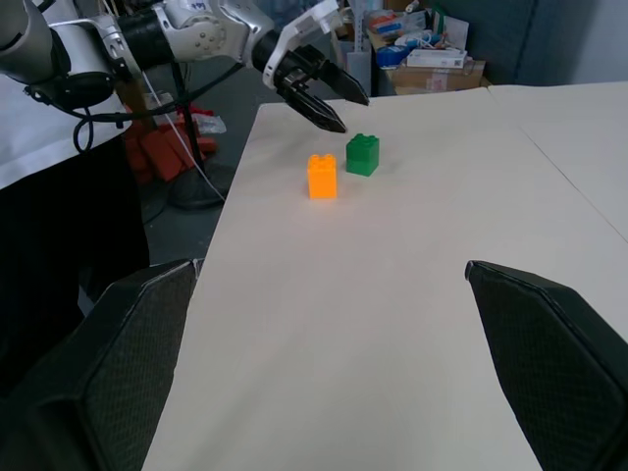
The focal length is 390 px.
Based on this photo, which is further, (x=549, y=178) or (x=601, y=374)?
(x=549, y=178)

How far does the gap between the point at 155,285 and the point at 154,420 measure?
0.085ft

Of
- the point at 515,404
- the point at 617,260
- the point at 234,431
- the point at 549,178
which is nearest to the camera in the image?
the point at 515,404

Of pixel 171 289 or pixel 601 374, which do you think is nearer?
pixel 601 374

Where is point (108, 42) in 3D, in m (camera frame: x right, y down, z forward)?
(-0.193, -0.185, 0.368)

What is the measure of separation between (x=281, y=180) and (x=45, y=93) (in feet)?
0.834

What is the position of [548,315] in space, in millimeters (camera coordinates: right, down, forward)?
(44, 15, 70)

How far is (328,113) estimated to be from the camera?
0.429 m

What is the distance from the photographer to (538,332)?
0.238 ft

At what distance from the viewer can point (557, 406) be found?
67mm

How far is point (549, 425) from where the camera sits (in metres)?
0.069

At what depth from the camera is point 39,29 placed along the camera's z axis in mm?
314

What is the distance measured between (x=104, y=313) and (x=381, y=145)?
509 mm

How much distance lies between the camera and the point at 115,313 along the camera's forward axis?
6.6 cm

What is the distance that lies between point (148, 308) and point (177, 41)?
389mm

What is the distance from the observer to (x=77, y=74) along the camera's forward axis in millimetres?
353

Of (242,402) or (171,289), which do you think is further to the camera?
(242,402)

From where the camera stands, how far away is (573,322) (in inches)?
2.59

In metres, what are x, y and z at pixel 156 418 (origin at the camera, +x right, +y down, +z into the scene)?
(-0.030, 0.036, 0.075)

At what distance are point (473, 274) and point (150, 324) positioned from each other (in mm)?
77

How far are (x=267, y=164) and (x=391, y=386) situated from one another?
0.345m

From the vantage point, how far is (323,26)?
39.5 centimetres

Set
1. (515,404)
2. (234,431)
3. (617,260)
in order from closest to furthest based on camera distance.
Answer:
(515,404) → (234,431) → (617,260)
